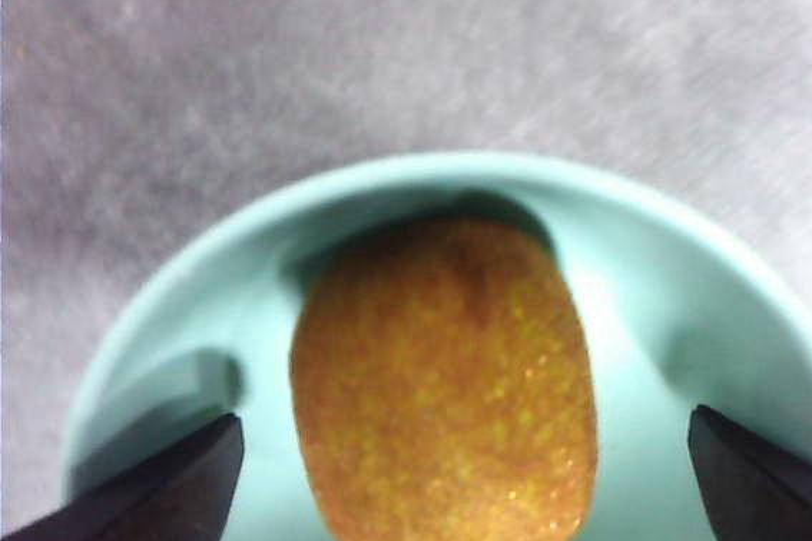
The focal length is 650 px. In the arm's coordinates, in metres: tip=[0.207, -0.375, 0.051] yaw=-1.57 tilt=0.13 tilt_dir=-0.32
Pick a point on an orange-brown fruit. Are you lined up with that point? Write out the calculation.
Orange-brown fruit: at (443, 400)
Going straight down, the gripper lands at: (474, 427)
Error right in the image ≈ -0.006 m
Error up in the image ≈ 0.014 m
Image right, in the arm's axes = (cos(yaw), sin(yaw)) = (cos(-1.57), sin(-1.57)) = (0.001, -1.000)
Image up, in the arm's axes = (-sin(yaw), cos(yaw)) = (1.000, 0.001)
Move = error right × image right + error up × image up = -0.006 × (0.001, -1.000) + 0.014 × (1.000, 0.001) = (0.014, 0.006) m
Goal = tip + move = (0.207, -0.375) + (0.014, 0.006) = (0.221, -0.369) m
Length of the move = √(0.014² + 0.006²) = 0.015 m
Lined up (within 0.02 m)? 0.015 < 0.02, so yes
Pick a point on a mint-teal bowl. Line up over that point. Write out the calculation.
Mint-teal bowl: at (716, 255)
Going straight down, the gripper lands at: (474, 427)
Error right in the image ≈ 0.045 m
Error up in the image ≈ 0.032 m
Image right, in the arm's axes = (cos(yaw), sin(yaw)) = (cos(-1.57), sin(-1.57)) = (0.001, -1.000)
Image up, in the arm's axes = (-sin(yaw), cos(yaw)) = (1.000, 0.001)
Move = error right × image right + error up × image up = 0.045 × (0.001, -1.000) + 0.032 × (1.000, 0.001) = (0.032, -0.045) m
Goal = tip + move = (0.207, -0.375) + (0.032, -0.045) = (0.239, -0.420) m
Length of the move = √(0.032² + (-0.045)²) = 0.055 m
Lined up already (within 0.02 m)? 0.055 ≥ 0.02, so no
